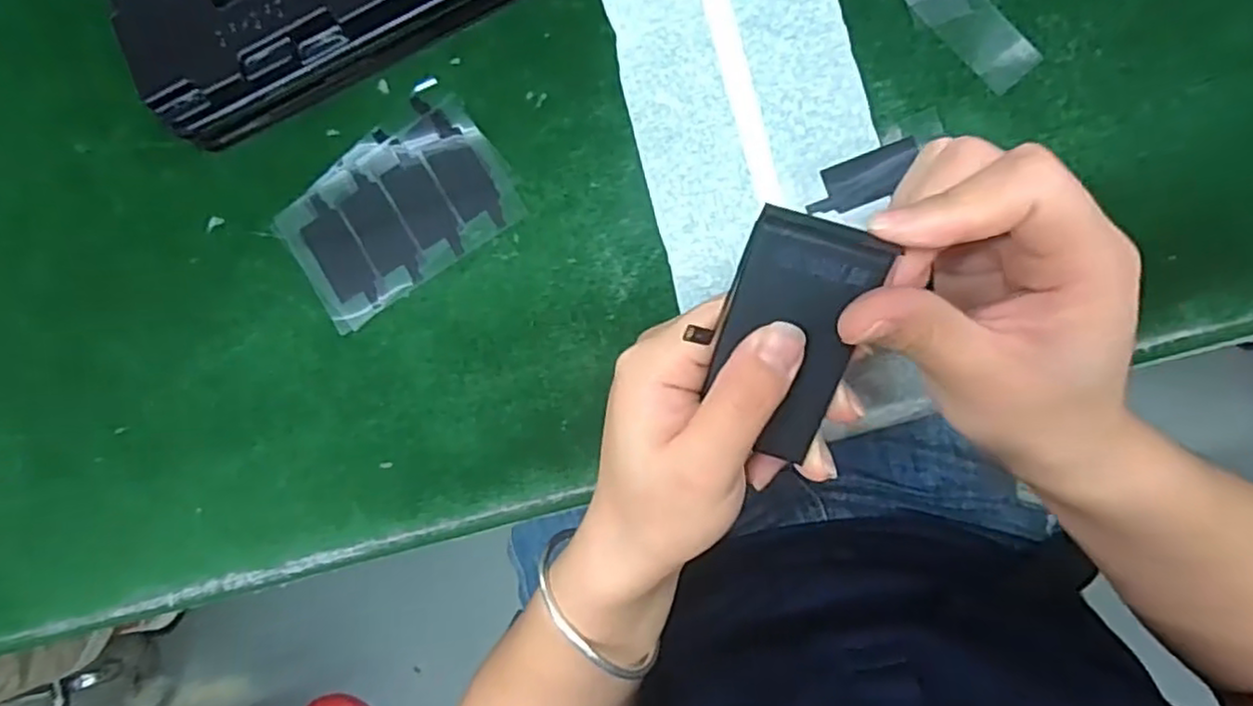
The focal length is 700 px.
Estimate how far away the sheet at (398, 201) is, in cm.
29.5
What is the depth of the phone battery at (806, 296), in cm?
21.1
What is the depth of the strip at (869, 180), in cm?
27.5
